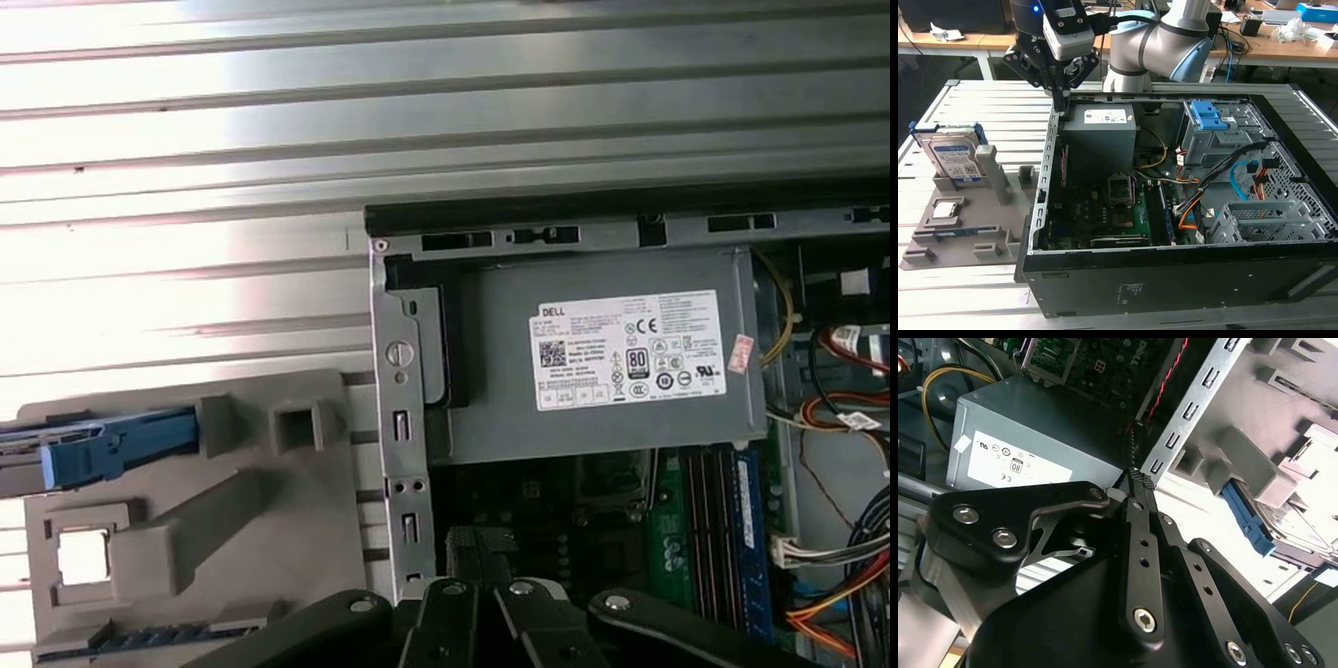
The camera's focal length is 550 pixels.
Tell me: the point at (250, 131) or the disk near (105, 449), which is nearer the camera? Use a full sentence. For the point at (250, 131) versus the disk near (105, 449), closer to the camera is the disk near (105, 449).
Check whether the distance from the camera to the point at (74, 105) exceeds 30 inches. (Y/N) N
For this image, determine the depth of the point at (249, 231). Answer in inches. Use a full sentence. The distance between the lens and the point at (249, 231) is 15.0 inches.
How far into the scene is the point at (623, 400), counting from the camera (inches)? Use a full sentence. The z-distance from the camera to the point at (623, 400) is 8.7 inches.
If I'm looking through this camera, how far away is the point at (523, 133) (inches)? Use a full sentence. The distance from the camera to the point at (523, 133) is 15.2 inches.
